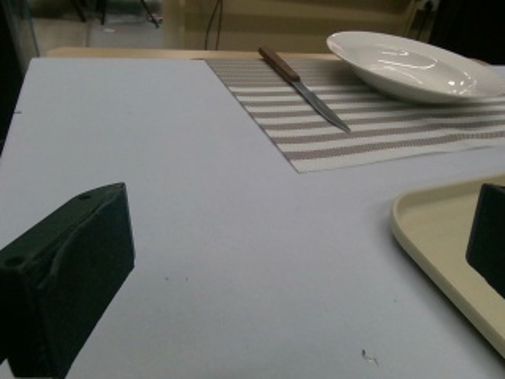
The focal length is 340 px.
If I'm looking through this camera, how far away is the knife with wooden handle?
Looks like 43.2 cm.
